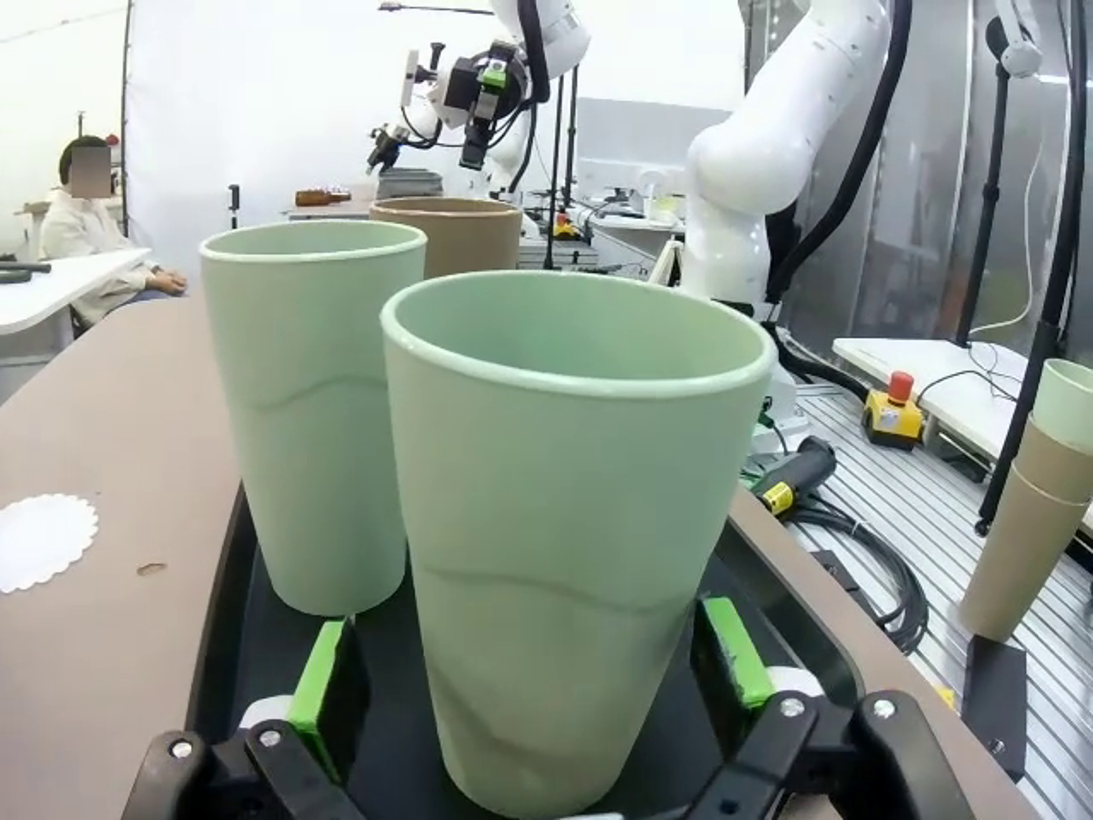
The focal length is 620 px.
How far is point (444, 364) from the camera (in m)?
0.105
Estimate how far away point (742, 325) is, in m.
0.143
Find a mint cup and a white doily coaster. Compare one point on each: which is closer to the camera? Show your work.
Mint cup: at (574, 410), depth ≈ 10.1 cm
White doily coaster: at (46, 530), depth ≈ 27.3 cm
Compare the depths: 10.1 < 27.3
Answer: mint cup
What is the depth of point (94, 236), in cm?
191.9
